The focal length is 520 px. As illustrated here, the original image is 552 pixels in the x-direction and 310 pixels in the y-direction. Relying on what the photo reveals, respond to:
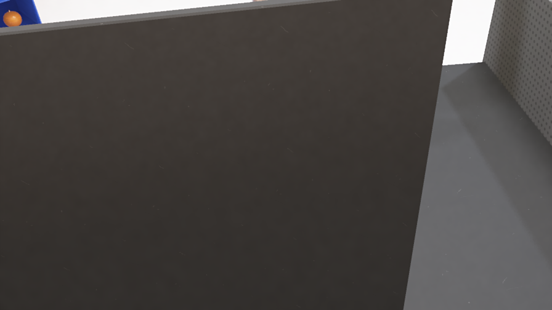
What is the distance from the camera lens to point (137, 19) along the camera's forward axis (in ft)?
0.81

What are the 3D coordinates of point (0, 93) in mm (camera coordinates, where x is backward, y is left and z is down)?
(-262, 139, -31)

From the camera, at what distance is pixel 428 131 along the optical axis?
1.020ft

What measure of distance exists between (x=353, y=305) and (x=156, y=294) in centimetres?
15.4

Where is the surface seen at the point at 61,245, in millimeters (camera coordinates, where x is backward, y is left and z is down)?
(-331, 138, 58)

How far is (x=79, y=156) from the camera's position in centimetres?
29.1

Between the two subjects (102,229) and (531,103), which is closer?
(102,229)

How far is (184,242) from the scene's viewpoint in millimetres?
343

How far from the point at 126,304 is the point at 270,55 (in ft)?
0.72

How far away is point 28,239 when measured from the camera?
0.33m

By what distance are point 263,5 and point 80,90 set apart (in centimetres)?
10.4

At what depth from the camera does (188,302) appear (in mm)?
383

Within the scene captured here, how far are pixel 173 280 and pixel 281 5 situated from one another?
0.21m

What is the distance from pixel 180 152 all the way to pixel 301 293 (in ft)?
0.53

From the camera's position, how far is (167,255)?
1.147 ft

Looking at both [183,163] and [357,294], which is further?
[357,294]

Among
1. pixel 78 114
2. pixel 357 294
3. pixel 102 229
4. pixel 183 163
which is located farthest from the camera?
pixel 357 294

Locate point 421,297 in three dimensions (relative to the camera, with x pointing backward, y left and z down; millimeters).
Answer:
(-688, -193, 190)

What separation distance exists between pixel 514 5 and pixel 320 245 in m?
0.86

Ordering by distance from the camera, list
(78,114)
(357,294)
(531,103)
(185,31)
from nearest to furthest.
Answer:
(185,31), (78,114), (357,294), (531,103)

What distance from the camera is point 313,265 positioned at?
14.75 inches

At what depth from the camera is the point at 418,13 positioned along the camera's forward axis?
0.26m

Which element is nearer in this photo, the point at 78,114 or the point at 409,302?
the point at 78,114
